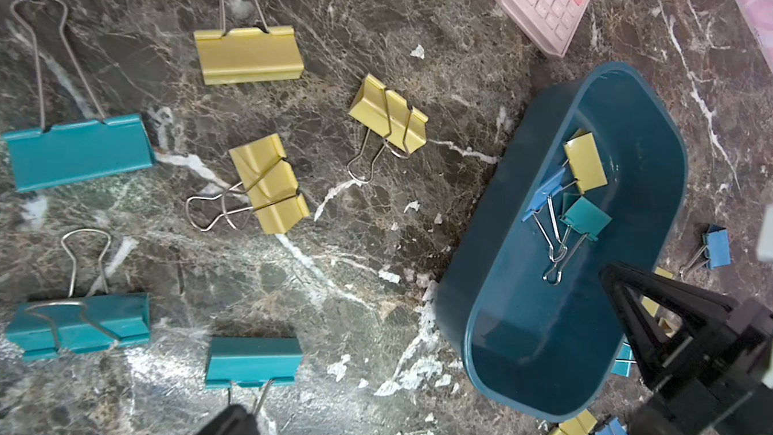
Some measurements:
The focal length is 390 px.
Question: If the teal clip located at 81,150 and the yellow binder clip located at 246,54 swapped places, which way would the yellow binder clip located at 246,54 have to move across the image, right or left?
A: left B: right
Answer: A: left

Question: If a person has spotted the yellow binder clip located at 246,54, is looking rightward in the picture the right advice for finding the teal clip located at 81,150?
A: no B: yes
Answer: A: no

